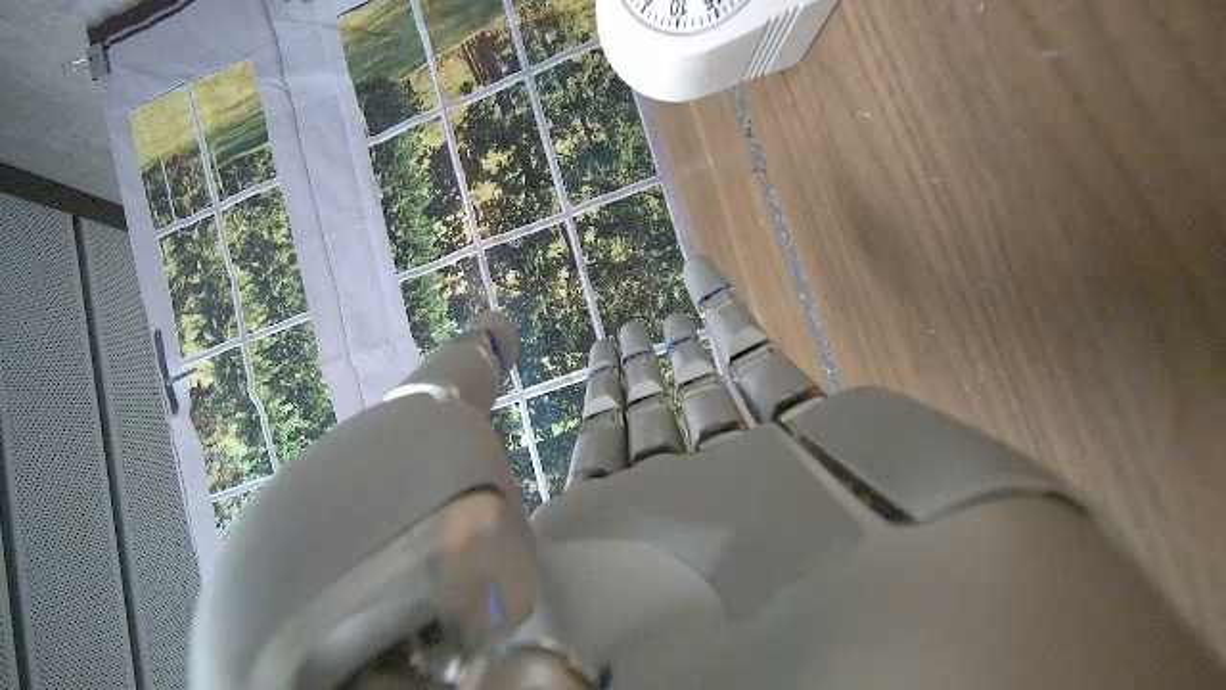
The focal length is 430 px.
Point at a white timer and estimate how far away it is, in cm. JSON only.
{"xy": [719, 39], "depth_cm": 17.2}
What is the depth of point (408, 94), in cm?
62.8
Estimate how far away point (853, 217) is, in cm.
19.6
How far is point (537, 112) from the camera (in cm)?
60.0
